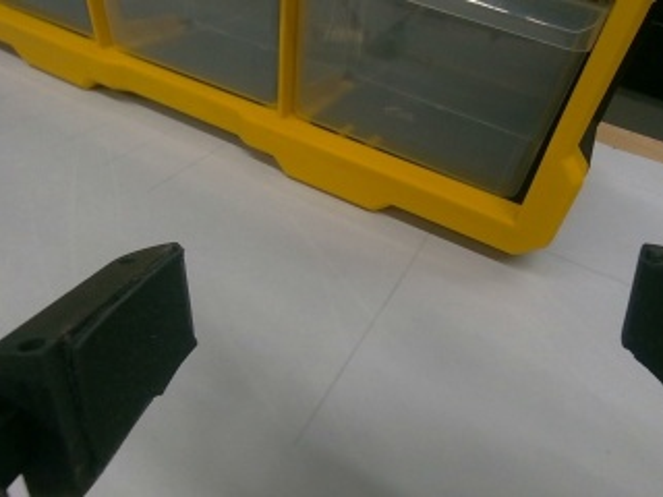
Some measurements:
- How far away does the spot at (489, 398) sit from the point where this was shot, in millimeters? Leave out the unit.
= 145
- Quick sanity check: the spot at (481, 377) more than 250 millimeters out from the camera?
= Nope.
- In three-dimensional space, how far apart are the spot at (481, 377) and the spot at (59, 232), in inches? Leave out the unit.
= 6.7
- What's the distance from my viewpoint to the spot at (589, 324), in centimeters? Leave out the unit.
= 17.2
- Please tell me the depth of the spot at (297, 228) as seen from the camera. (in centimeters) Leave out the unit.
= 20.1
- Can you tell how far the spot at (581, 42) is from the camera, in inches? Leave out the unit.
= 5.3
